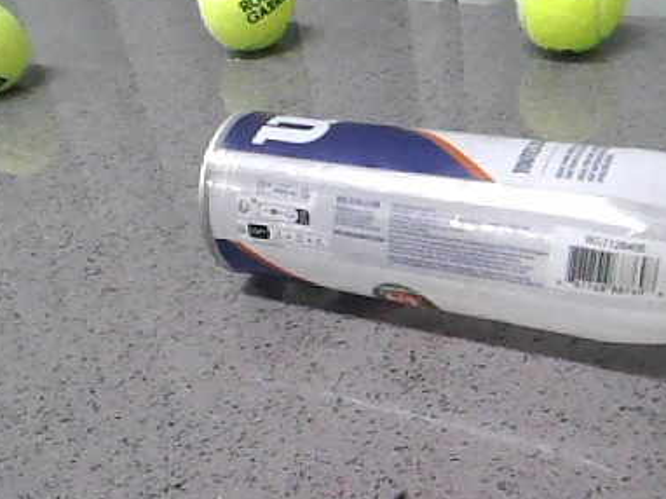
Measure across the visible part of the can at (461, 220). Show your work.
Actual span ≈ 6.9 cm
Opposite edges: (452, 311), (470, 134)
Span in pixels = sqrt((470 - 452)^2 + (311 - 134)^2) = 178 px
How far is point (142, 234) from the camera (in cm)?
45.8
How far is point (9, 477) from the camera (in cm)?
33.2
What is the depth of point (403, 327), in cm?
37.3
